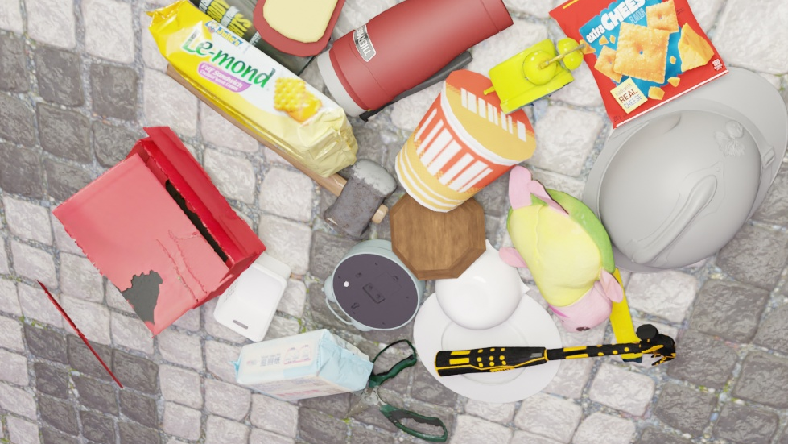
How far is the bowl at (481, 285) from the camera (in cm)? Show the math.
Edges: (450, 319), (515, 268)
Physical size parallel to the image plane ≈ 10.7 cm
Apparent size = √((515 - 450)² + (319 - 268)²) = 83 px
Focal length ≈ 740 px
Distance = focal length · physical size / apparent size = 740 · 10.7 / 83 = 95.4 cm
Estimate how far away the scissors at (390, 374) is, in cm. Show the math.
Edges: (405, 339), (405, 433)
Physical size parallel to the image plane ≈ 14.0 cm
Apparent size = 433 - 339 = 94 px
Distance = focal length · physical size / apparent size = 740 · 14.0 / 94 = 110.2 cm
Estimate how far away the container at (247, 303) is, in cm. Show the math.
Edges: (273, 258), (233, 331)
Physical size parallel to the image plane ≈ 11.9 cm
Apparent size = √((273 - 233)² + (331 - 258)²) = 83 px
Distance = focal length · physical size / apparent size = 740 · 11.9 / 83 = 106.1 cm
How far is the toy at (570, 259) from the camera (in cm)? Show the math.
Edges: (509, 173), (624, 301)
Physical size parallel to the image plane ≈ 20.0 cm
Apparent size = √((624 - 509)² + (301 - 173)²) = 172 px
Distance = focal length · physical size / apparent size = 740 · 20.0 / 172 = 86.0 cm
